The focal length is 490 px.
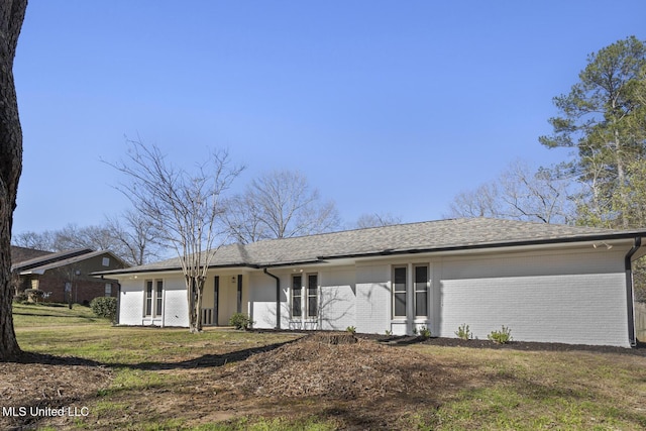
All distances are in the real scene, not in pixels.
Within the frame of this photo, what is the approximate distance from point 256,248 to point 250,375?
1531cm

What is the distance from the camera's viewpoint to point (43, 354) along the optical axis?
335 inches

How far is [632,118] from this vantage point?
71.5 feet

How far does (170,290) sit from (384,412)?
17.8 m

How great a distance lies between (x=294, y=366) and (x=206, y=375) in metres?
1.45

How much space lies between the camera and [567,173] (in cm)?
2752

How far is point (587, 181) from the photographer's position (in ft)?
85.6

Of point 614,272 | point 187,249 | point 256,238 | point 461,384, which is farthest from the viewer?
point 256,238

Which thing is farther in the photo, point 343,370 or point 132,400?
point 343,370

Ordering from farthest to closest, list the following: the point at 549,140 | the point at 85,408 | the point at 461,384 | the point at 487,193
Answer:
the point at 487,193, the point at 549,140, the point at 461,384, the point at 85,408

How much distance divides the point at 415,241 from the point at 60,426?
39.7 feet

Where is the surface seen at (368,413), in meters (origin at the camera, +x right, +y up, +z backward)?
(0.49, -2.11, -5.21)

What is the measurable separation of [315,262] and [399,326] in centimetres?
371

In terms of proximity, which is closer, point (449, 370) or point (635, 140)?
point (449, 370)

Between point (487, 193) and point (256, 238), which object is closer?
point (487, 193)

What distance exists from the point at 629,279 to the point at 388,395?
8662 mm

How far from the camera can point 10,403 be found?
5242 millimetres

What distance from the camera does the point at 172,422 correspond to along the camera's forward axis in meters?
4.89

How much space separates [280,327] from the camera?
18250 millimetres

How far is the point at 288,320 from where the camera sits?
1814 centimetres

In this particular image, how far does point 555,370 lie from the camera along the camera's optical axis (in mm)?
7938

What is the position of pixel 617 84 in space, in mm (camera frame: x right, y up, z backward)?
(15417, 6875, -25609)

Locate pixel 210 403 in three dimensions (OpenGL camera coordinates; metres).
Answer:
(-1.32, -2.20, -5.73)
